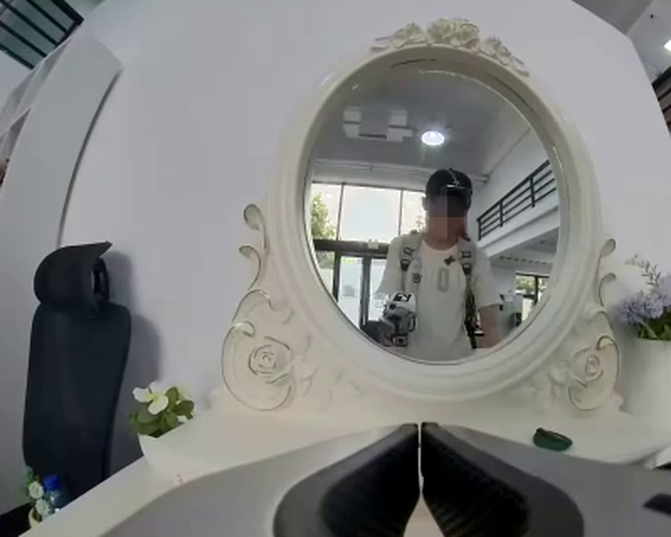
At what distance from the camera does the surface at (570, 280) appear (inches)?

approx. 11.2 in

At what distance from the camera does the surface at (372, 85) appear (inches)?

approx. 17.0 in

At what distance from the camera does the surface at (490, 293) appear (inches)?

approx. 13.6 in

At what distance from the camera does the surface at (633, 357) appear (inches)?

approx. 9.4 in

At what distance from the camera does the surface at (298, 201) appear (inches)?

approx. 15.3 in

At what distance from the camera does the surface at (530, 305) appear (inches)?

approx. 12.6 in

